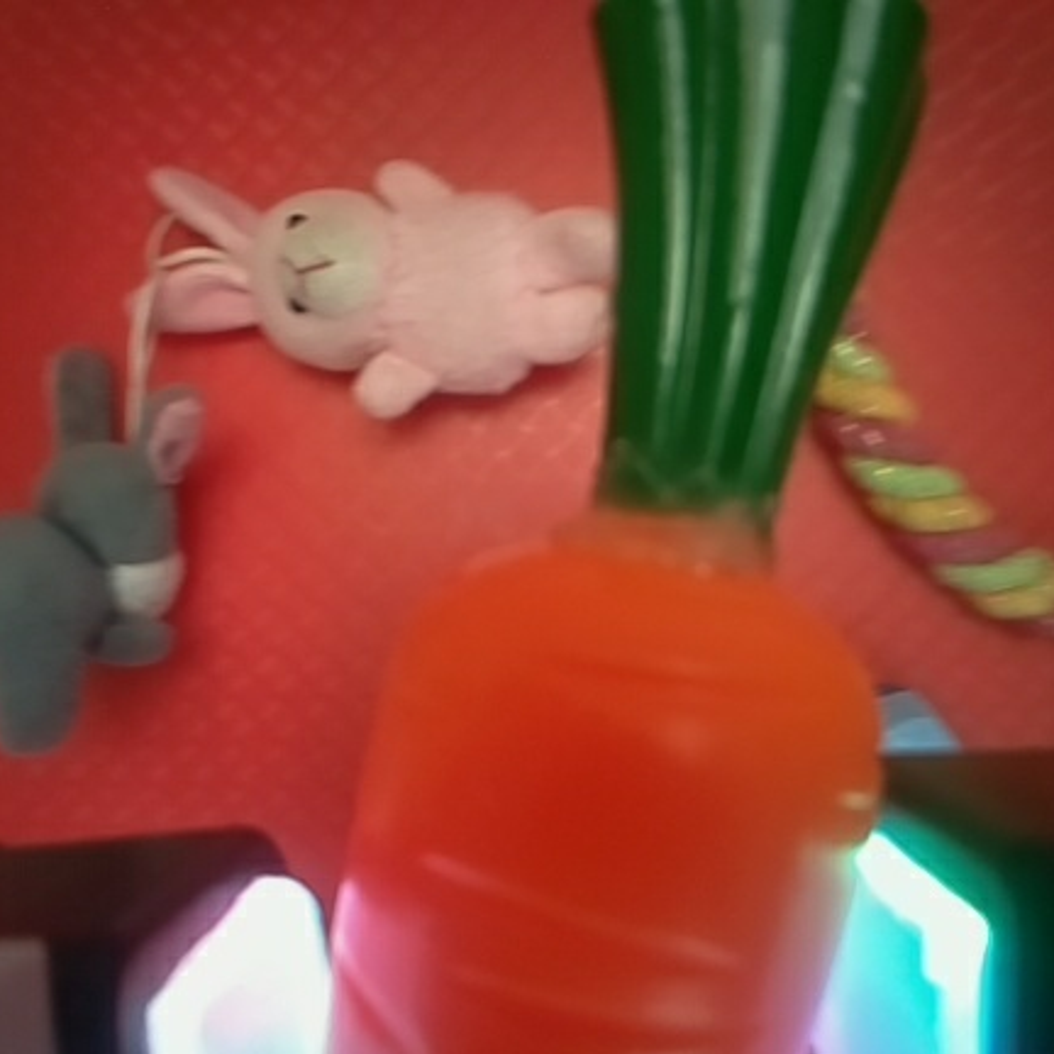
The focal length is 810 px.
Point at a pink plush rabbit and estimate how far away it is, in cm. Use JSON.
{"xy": [428, 286], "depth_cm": 16.5}
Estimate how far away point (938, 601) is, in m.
0.20
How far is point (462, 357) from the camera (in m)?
0.17
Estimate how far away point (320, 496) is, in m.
0.20
